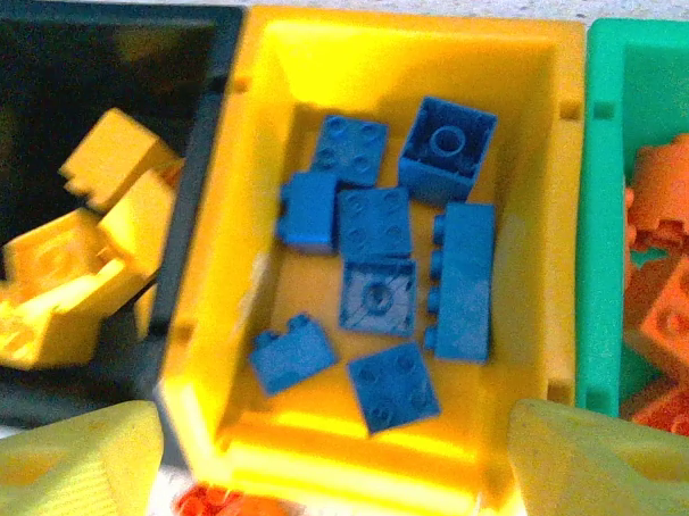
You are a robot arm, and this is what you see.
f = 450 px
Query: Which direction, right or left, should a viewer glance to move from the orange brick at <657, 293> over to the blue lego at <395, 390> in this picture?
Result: left
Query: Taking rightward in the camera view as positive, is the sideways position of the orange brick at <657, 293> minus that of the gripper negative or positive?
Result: positive
